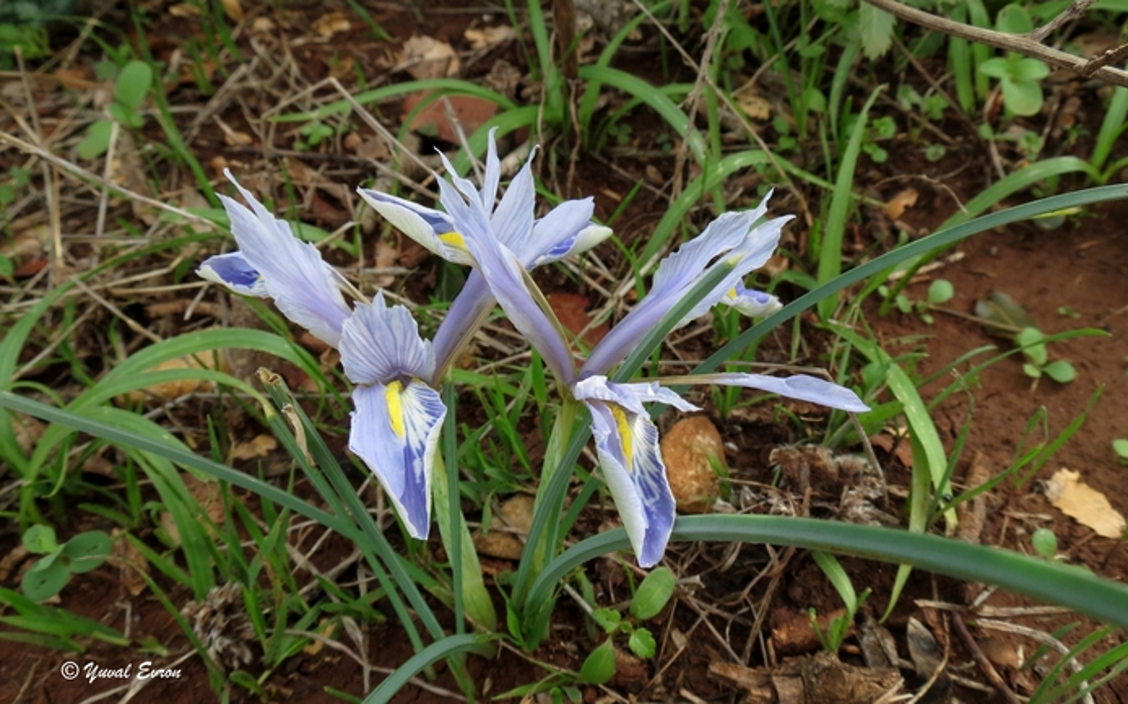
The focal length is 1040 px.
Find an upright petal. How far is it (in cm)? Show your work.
Pixel: (288, 269)
Edges: (225, 171), (340, 335)
Size in pixels = √((340 - 225)² + (335 - 171)²) = 200 px
True size ≈ 3.6 cm
Depth = focal length × true size / size in pixels = 1040 × 3.6 / 200 = 18.7 cm
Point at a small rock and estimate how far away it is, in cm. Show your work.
Pixel: (693, 464)
Edges: (691, 417), (696, 512)
Size in pixels = √((696 - 691)² + (512 - 417)²) = 95 px
True size ≈ 2.5 cm
Depth = focal length × true size / size in pixels = 1040 × 2.5 / 95 = 27.4 cm
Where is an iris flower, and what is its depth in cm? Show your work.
Pixel: (629, 399)
Edges: (457, 181), (857, 412)
Size in pixels = √((857 - 457)² + (412 - 181)²) = 462 px
True size ≈ 8.1 cm
Depth = focal length × true size / size in pixels = 1040 × 8.1 / 462 = 18.2 cm
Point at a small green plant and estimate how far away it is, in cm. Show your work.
Pixel: (629, 626)
Edges: (585, 682), (670, 571)
Size in pixels = √((670 - 585)² + (682 - 571)²) = 140 px
True size ≈ 3.1 cm
Depth = focal length × true size / size in pixels = 1040 × 3.1 / 140 = 23.0 cm
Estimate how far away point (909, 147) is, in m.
0.361
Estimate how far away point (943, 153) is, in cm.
35.6
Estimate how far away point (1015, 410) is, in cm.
28.7
